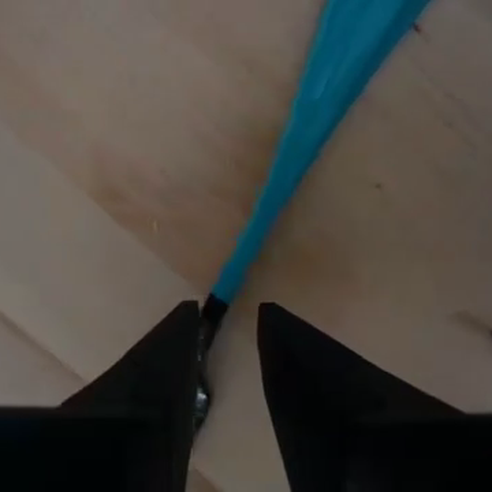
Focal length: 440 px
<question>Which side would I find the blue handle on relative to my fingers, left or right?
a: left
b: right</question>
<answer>b</answer>
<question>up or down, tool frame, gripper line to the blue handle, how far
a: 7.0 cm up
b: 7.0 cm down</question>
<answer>a</answer>
